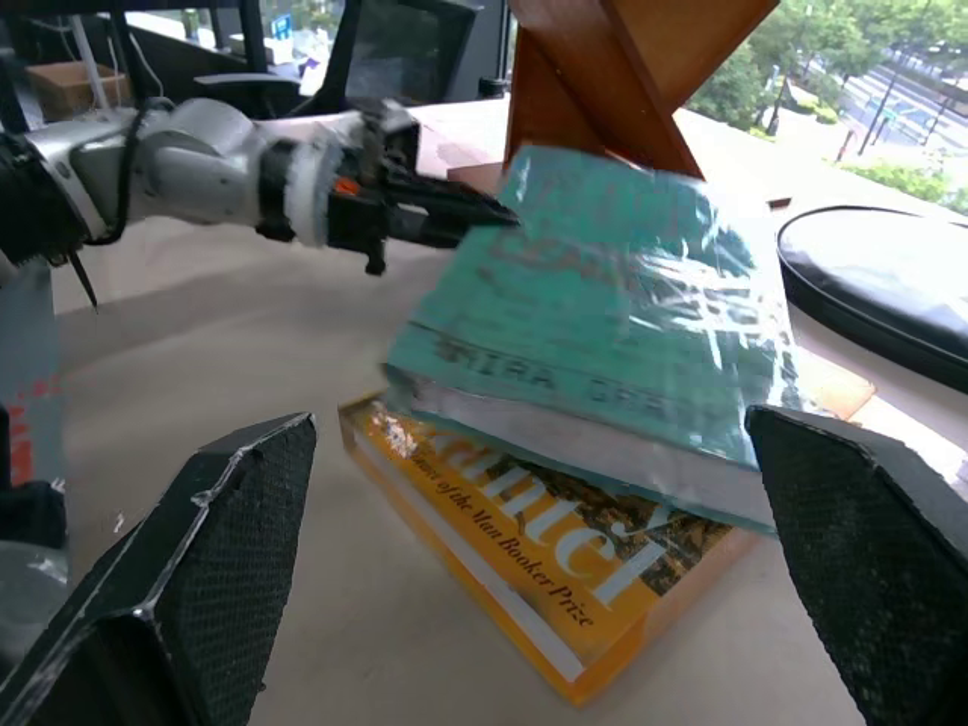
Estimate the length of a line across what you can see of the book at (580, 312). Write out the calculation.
True span ≈ 14.5 cm
Edges: (446, 271), (798, 380)
Span in the image = sqrt((798 - 446)^2 + (380 - 271)^2) = 368 px
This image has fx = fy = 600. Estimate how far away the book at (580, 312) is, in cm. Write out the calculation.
Distance from the camera = focal length * true span / span in the image = 600 * 14.5 / 368 = 23.6 cm
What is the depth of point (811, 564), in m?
0.081
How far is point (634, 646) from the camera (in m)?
0.198
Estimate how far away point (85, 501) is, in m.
0.262
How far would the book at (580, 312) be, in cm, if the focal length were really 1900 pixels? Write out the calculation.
Distance from the camera = focal length * true span / span in the image = 1900 * 14.5 / 368 = 74.9 cm
